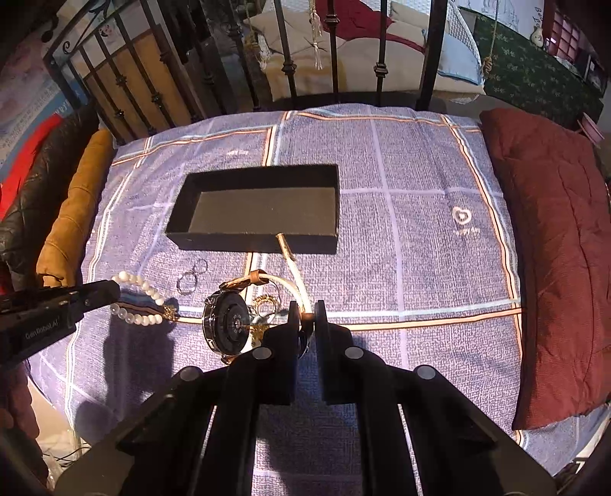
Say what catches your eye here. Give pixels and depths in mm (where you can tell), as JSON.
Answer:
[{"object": "watch strap", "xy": [296, 275]}, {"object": "dial", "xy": [225, 324], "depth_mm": 126}]

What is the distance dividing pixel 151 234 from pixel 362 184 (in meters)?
0.30

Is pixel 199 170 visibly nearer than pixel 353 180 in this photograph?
No

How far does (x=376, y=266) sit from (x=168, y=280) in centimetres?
24.7

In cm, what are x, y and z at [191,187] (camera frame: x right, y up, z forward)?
(-15.4, 8.1, 28.9)

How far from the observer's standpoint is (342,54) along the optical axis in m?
0.80

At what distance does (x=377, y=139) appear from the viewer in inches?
12.51

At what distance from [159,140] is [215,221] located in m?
0.28

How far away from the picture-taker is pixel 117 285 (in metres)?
0.15

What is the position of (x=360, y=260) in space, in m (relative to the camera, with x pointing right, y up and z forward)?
(0.060, -0.014, 0.246)

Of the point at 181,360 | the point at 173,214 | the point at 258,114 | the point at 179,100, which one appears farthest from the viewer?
the point at 179,100

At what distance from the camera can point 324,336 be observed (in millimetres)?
93

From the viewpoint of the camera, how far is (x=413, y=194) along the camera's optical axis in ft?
0.90

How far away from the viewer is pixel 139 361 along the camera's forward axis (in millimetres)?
205

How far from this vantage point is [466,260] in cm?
22.4

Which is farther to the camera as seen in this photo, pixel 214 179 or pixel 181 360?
pixel 214 179

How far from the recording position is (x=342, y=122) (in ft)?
1.12

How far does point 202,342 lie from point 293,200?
199 mm
